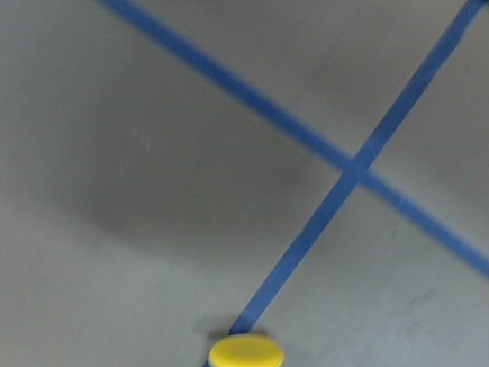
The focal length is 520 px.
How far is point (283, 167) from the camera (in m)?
0.26
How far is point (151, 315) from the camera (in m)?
0.27
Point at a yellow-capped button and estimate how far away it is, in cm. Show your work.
Location: (250, 356)
Edge pixels: (209, 357), (283, 357)
Apparent size = 283 - 209 = 74 px
Actual size: about 3.9 cm
Depth = focal length * actual size / apparent size = 520 * 3.9 / 74 = 27.4 cm
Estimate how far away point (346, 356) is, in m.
0.29
